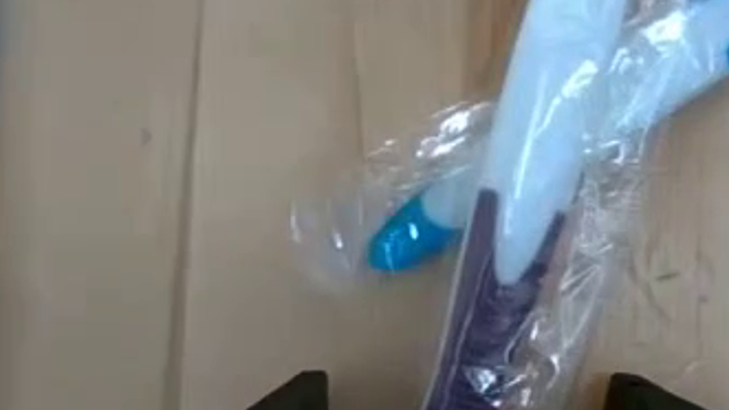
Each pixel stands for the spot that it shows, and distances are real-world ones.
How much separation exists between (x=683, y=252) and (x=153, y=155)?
0.280ft

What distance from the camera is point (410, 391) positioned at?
0.108 meters

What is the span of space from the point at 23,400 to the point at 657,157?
107 mm

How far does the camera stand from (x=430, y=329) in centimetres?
11.0

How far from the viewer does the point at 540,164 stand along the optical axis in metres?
0.101

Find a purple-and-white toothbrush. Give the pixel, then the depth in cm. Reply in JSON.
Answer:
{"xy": [485, 300], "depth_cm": 9.9}

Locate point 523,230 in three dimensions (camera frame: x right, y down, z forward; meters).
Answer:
(0.022, 0.004, 0.099)

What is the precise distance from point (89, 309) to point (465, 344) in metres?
0.060

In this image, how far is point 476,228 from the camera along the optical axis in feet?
0.333

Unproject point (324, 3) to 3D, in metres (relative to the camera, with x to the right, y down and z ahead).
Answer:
(-0.006, -0.032, 0.121)

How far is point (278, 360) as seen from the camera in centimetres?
11.1

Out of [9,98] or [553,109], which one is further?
[9,98]

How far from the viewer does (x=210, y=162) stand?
11.8cm

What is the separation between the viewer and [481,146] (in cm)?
11.3

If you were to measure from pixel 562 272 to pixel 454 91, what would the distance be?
1.32 inches

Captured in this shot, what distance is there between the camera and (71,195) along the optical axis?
120 millimetres
